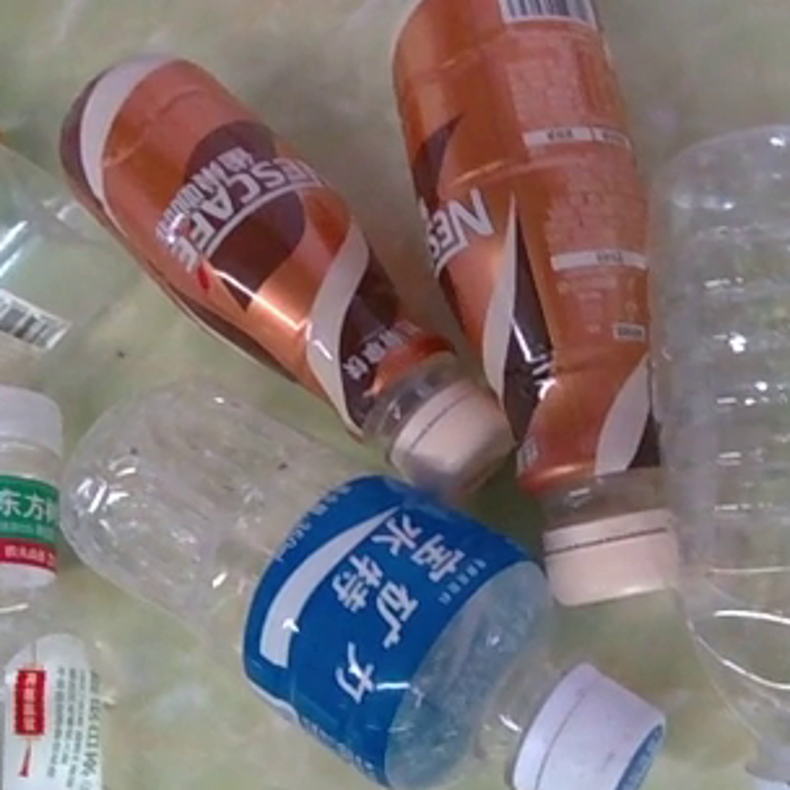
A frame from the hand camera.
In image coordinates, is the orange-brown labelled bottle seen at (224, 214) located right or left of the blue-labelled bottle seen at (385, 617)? Left.
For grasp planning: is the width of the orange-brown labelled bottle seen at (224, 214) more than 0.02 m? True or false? True.
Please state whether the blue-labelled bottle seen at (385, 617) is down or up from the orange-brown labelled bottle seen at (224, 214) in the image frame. Down.
